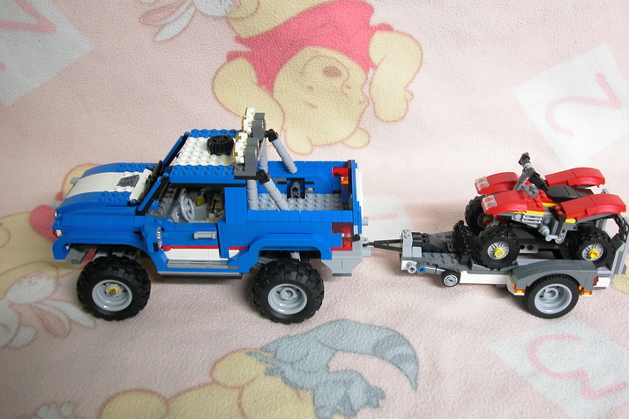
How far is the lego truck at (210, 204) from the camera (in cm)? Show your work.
Endpoints: (54, 216), (362, 216)
True size ~ 25.9 cm
Size in pixels = 362 - 54 = 308 px
Focal length ~ 570 px
Distance from the camera = focal length * true size / size in pixels = 570 * 25.9 / 308 = 47.9 cm
